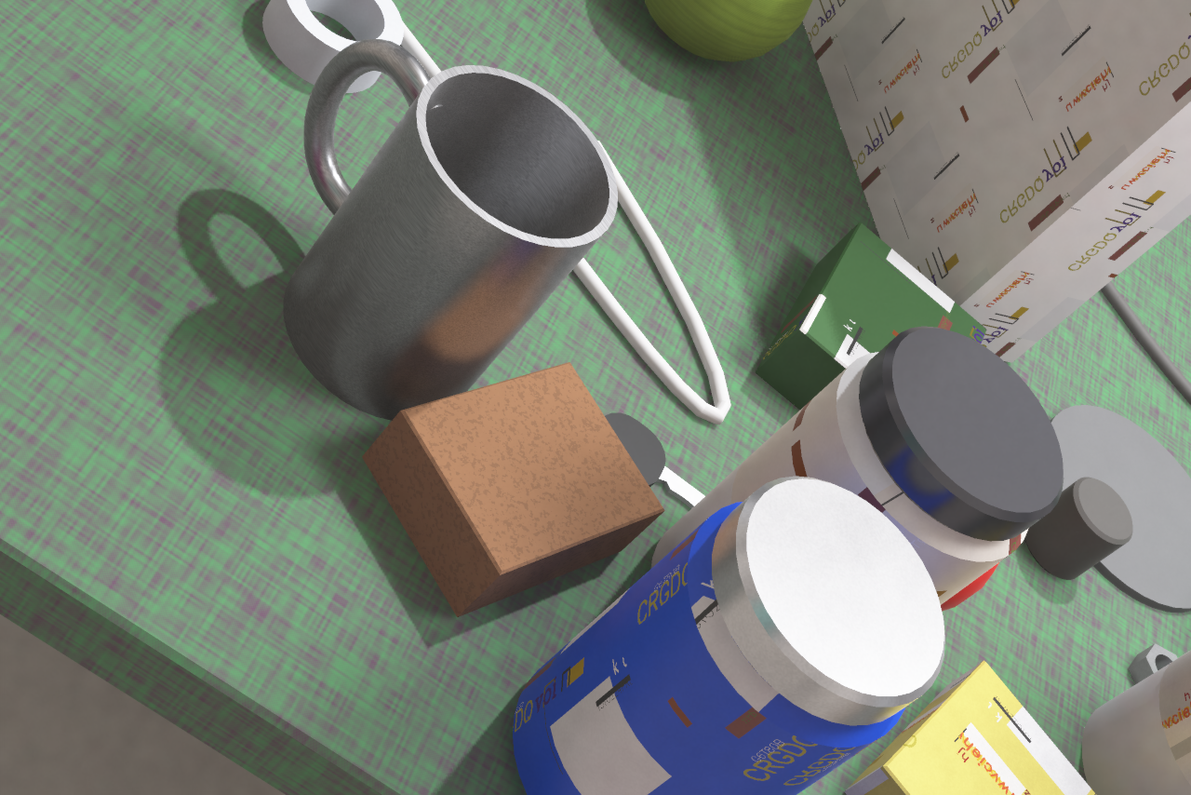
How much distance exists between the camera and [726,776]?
48.8cm

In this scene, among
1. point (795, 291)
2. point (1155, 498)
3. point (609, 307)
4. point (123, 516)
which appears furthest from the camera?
point (1155, 498)

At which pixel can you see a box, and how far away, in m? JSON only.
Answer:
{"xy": [511, 485], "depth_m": 0.565}

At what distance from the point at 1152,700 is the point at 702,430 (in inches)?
7.41

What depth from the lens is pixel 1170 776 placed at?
647 millimetres

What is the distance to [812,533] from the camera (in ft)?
1.593

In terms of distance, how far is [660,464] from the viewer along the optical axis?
64.4 cm

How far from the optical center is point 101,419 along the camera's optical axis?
1.749 ft

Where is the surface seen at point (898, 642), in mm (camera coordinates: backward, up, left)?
(-480, -64, -79)

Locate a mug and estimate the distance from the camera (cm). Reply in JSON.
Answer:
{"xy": [425, 248], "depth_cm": 53.8}

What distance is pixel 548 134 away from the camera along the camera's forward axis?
22.79 inches

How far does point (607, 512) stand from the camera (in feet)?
1.904

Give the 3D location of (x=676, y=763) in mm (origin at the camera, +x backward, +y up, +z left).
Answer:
(-491, -98, -22)

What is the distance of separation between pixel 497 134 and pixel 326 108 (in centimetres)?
5.7

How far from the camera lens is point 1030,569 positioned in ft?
2.394

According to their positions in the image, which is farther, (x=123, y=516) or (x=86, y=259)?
(x=86, y=259)

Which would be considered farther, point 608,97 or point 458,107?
point 608,97

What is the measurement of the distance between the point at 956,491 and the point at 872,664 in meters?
0.070

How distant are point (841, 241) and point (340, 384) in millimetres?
255
